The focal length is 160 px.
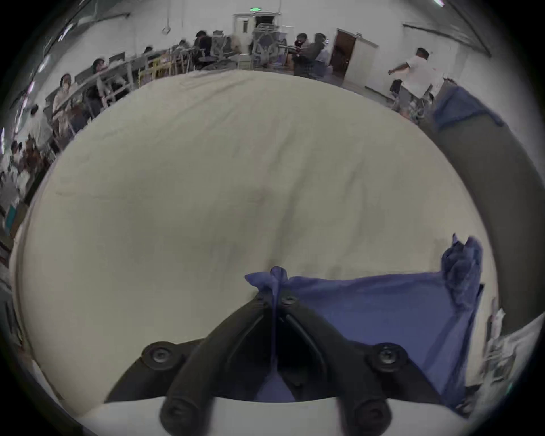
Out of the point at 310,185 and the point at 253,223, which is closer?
the point at 253,223

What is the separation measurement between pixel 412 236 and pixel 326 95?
0.621m

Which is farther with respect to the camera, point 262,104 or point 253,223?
point 262,104

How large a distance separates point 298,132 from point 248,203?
0.199 m

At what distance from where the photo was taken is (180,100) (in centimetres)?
35.1

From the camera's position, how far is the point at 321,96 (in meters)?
0.481

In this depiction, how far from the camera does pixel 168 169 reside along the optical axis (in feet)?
0.661

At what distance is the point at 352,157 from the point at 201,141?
0.277 meters

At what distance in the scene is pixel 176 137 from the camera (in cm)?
24.4

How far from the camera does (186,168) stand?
0.675 ft

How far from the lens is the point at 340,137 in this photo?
311mm

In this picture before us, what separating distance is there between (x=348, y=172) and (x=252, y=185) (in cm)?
16.3

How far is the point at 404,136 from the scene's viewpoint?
1.526ft

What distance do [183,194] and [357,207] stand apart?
236 mm

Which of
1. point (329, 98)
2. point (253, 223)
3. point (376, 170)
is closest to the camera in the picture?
point (253, 223)

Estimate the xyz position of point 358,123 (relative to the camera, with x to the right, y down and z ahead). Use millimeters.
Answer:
(256, -285, 388)

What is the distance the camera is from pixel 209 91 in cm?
39.2

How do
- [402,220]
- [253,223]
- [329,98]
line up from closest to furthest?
[253,223], [402,220], [329,98]

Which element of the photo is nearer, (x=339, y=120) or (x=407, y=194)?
(x=407, y=194)

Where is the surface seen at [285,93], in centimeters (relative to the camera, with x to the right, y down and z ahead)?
(4.1, -41.9, 43.5)

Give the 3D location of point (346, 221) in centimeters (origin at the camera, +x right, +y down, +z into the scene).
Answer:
(9.5, 0.4, 19.5)

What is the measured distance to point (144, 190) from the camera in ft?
0.584

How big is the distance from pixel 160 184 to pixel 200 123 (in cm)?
17.4
